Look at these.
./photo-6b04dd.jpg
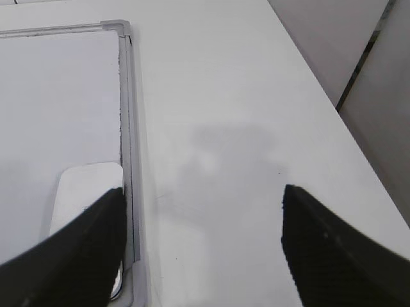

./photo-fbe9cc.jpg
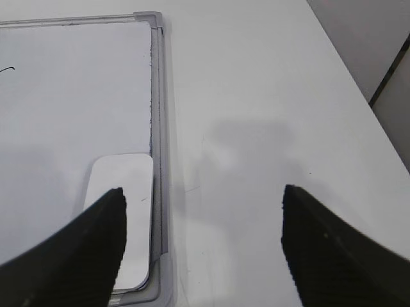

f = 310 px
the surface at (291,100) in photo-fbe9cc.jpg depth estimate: 42.5 centimetres
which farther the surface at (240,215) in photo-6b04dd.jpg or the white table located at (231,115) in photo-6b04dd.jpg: the white table located at (231,115) in photo-6b04dd.jpg
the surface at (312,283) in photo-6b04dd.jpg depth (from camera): 9.4 centimetres
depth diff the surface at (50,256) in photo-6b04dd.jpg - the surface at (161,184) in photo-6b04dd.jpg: -27.9 centimetres
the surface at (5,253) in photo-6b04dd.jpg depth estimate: 29.5 centimetres
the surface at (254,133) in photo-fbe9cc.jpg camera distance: 39.1 centimetres
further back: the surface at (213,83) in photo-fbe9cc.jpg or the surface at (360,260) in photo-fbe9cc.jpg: the surface at (213,83) in photo-fbe9cc.jpg
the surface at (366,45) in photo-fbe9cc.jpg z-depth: 80.5 centimetres
